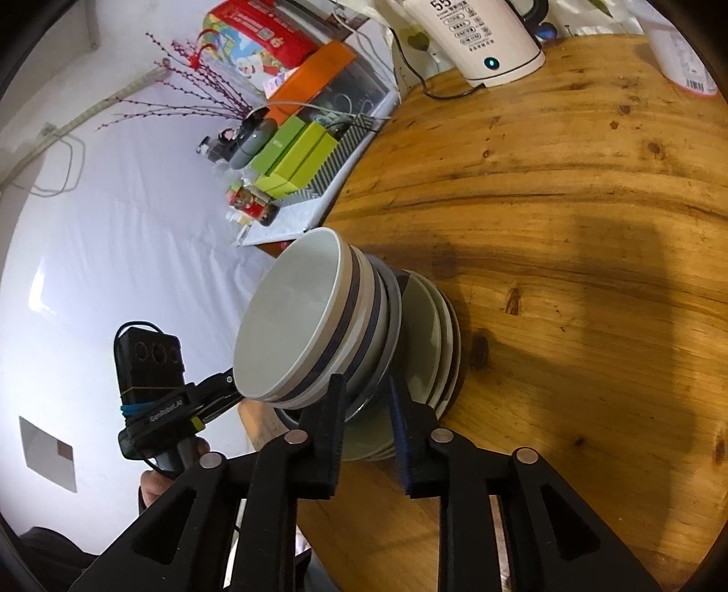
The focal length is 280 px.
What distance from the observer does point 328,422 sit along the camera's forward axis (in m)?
0.085

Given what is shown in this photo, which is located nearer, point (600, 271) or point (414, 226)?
point (600, 271)

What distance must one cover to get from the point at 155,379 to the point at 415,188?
33.7 centimetres

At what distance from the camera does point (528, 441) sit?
0.118 m

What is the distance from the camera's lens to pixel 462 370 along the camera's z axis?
0.169m

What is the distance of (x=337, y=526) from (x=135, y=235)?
1.160 m

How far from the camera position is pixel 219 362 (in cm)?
113.4

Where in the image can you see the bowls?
(309, 328)

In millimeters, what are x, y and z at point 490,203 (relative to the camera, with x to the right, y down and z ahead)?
(106, -88, 205)

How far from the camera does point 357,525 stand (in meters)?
0.165

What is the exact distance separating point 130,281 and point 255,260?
559mm

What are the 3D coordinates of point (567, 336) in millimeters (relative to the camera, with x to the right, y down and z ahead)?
(114, 15, 126)

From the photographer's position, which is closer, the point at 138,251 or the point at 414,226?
the point at 414,226

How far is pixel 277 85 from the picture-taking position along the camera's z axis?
490 mm

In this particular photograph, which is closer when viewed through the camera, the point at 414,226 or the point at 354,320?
the point at 354,320

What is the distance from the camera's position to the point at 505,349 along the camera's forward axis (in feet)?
0.501

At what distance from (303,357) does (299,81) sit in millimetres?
636

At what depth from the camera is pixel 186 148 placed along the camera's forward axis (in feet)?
2.700
